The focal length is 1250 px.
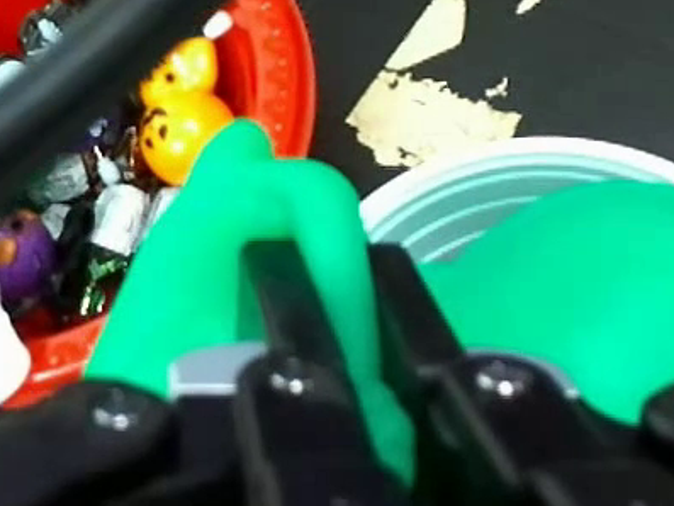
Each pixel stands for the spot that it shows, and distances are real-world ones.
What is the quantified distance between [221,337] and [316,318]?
0.107ft

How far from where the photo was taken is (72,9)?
1.300 ft

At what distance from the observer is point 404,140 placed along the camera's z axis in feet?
1.30

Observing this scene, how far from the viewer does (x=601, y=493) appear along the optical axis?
0.11 meters

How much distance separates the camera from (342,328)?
157 mm

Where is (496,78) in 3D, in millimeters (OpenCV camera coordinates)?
(48, -54, 399)

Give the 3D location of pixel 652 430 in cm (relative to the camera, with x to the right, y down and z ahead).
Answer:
(2.9, 1.7, 12.9)

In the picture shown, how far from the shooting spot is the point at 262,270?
0.16 m

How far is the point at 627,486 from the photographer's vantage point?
4.30 inches

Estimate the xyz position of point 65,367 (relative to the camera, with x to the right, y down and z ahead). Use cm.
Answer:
(-7.3, 3.1, 32.9)

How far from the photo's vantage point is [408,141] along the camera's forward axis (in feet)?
1.30

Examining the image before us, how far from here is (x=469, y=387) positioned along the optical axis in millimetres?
132

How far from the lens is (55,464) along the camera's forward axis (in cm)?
11.0

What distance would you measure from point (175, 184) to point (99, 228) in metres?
0.03
